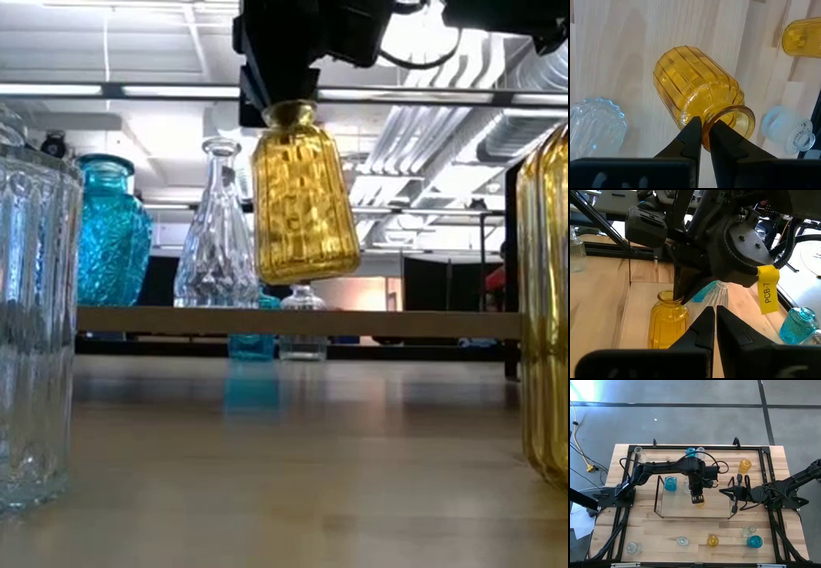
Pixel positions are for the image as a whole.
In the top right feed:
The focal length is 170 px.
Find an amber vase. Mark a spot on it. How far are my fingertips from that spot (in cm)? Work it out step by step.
Where the fingertips would meet: pixel (706, 125), depth ≈ 11.0 cm
Amber vase: pixel (695, 86), depth ≈ 11.7 cm
Ahead = object depth - fingertip depth = 11.7 - 11.0 = 0.7 cm
Right of the fingertips ≈ -0.7 cm
Down from the fingertips ≈ -2.5 cm
Total distance = √(ahead² + right² + down²) = √(0.7² + (-0.7)² + (-2.5)²) = 2.7 cm
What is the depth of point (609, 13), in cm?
18.0
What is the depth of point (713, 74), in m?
0.12
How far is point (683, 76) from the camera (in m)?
0.13
